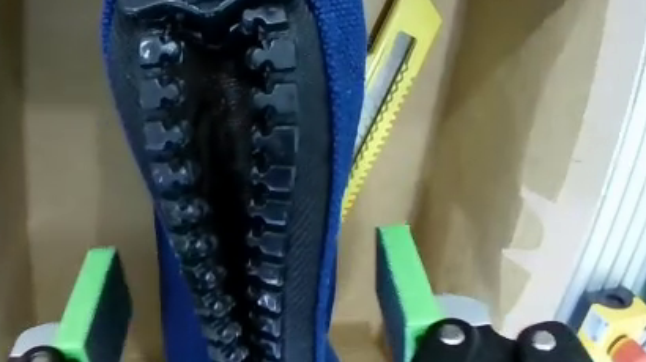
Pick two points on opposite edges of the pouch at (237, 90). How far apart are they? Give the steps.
Actual size ≈ 5.1 cm
Opposite edges: (111, 83), (361, 97)
Size in pixels = sqrt((361 - 111)^2 + (97 - 83)^2) = 250 px
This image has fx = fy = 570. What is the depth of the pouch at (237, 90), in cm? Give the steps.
Depth = focal length * actual size / size in pixels = 570 * 5.1 / 250 = 11.6 cm
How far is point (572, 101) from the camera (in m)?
0.165
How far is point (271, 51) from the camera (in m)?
0.103
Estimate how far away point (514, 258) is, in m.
0.187
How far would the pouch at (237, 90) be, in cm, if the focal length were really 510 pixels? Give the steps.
Depth = focal length * actual size / size in pixels = 510 * 5.1 / 250 = 10.4 cm
